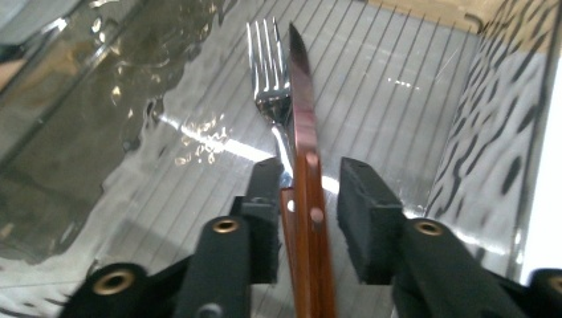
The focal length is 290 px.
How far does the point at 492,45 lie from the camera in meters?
0.17

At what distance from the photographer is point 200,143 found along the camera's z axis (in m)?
0.17

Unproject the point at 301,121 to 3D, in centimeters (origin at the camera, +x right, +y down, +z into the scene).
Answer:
(1.1, -2.0, 15.0)

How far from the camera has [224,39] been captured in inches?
7.82

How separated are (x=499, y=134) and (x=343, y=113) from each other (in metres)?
0.08

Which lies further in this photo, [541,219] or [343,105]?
[343,105]

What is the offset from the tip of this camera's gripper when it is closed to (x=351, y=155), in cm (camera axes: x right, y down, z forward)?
(3.3, -0.8, 5.6)

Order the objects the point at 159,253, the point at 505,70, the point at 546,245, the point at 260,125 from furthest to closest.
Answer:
the point at 260,125, the point at 159,253, the point at 505,70, the point at 546,245

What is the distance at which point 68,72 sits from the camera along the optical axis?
0.393 ft

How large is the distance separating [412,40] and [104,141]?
0.658ft

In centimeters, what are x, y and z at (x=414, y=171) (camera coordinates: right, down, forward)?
(7.6, 0.7, 16.3)

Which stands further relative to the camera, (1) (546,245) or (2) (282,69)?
(2) (282,69)

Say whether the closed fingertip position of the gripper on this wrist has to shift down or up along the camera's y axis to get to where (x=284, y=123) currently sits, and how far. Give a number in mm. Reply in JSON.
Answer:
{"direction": "up", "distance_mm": 28}

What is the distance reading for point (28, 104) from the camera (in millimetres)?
111

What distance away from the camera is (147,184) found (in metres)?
0.17

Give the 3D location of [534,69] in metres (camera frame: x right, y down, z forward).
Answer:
(0.095, -0.033, 0.107)

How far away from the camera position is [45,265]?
0.16 metres

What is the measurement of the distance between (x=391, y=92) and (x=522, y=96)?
0.08m

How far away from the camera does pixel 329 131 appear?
17.4 cm

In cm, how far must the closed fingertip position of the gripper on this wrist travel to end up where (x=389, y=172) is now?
7.3

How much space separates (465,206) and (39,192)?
0.19m

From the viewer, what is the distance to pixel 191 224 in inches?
6.28

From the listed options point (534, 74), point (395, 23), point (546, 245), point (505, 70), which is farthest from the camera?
point (395, 23)

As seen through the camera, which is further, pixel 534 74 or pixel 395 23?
pixel 395 23

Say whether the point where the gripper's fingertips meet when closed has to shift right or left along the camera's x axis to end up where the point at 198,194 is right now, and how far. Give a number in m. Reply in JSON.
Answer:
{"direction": "left", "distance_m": 0.056}

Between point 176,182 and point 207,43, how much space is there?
9.7cm

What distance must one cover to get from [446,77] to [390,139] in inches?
2.30
